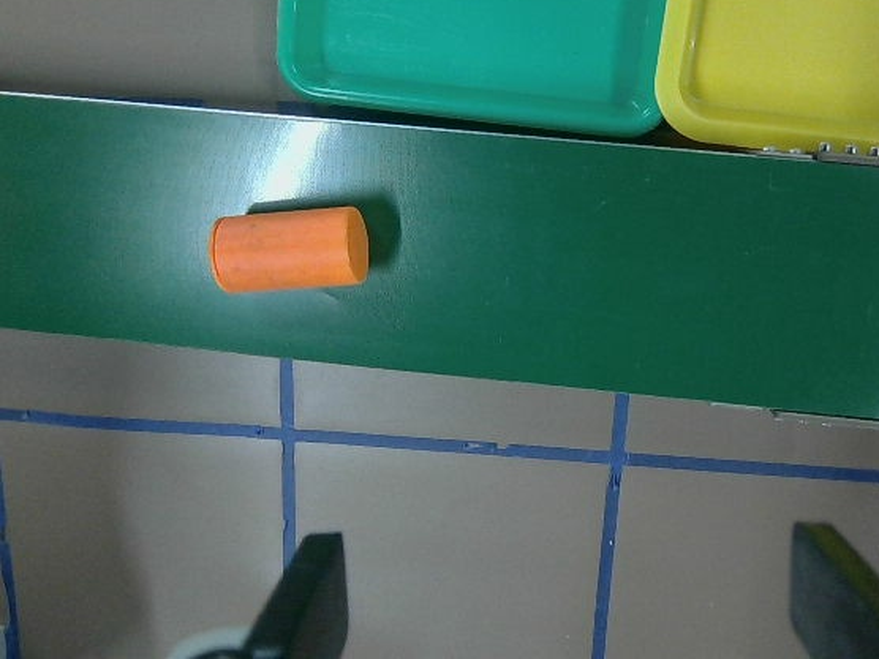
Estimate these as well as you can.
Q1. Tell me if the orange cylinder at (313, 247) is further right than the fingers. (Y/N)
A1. N.

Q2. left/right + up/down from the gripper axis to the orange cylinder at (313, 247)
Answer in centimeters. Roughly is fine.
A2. Left: 12cm, up: 5cm.

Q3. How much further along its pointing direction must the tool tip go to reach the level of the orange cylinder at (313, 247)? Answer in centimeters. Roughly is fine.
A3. Approximately 26cm.

